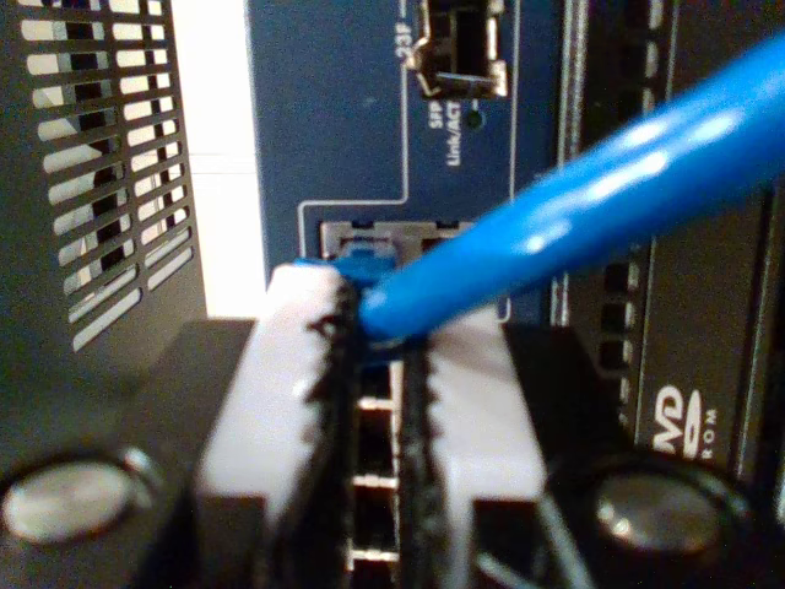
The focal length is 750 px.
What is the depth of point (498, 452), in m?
0.07
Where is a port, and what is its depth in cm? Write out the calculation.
Location: (456, 61)
Edge pixels: (413, 49), (498, 49)
Apparent size = 498 − 413 = 85 px
True size ≈ 1.1 cm
Distance = focal length × true size ÷ apparent size = 750 × 1.1 ÷ 85 = 9.7 cm
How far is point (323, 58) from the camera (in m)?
0.10
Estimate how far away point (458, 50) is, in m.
0.10
